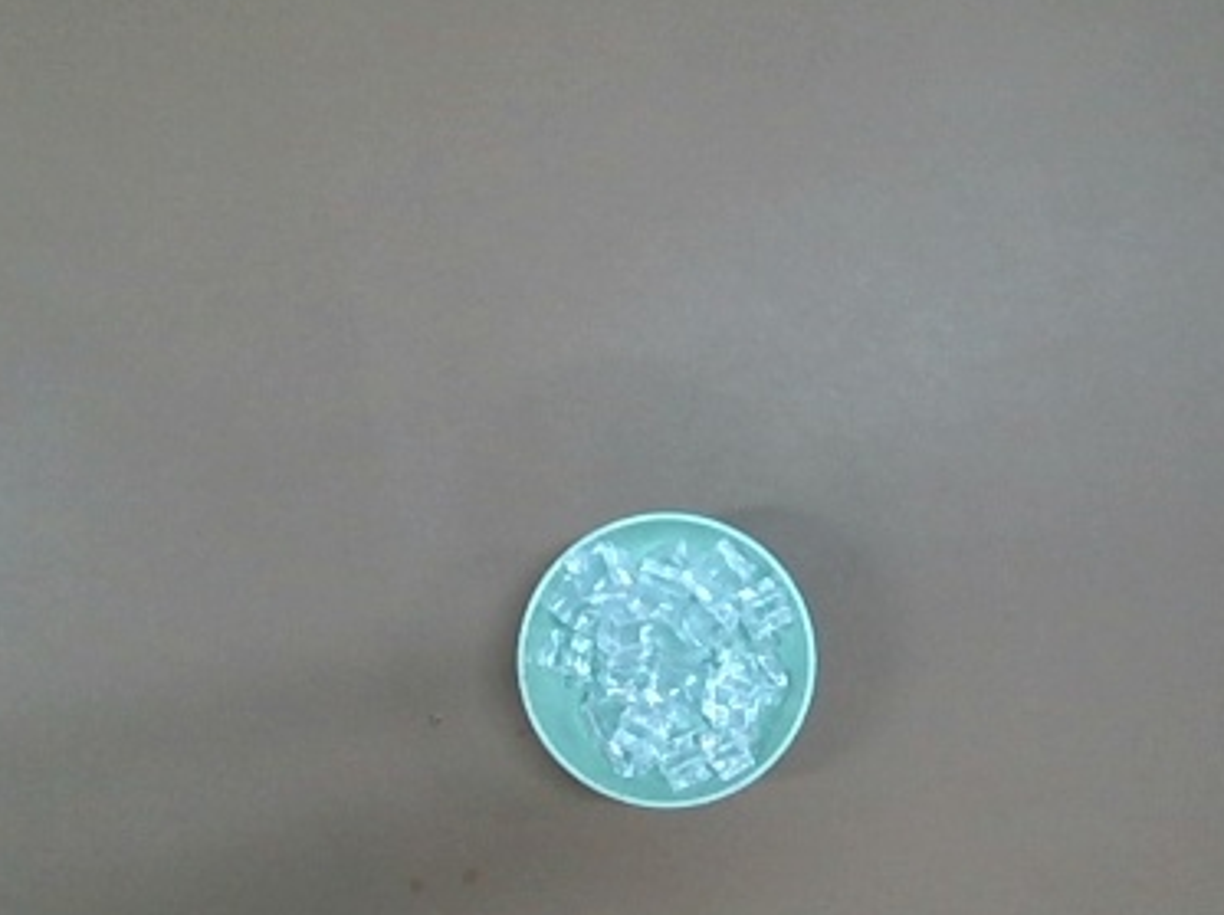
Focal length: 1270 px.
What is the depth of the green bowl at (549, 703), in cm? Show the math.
Real size ≈ 13.7 cm
Opposite edges: (667, 513), (667, 808)
Size in pixels = 808 - 513 = 295 px
Depth = focal length * real size / size in pixels = 1270 * 13.7 / 295 = 59.0 cm
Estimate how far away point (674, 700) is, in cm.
59.1
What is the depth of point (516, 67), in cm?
60.3
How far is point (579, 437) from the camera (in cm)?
61.6
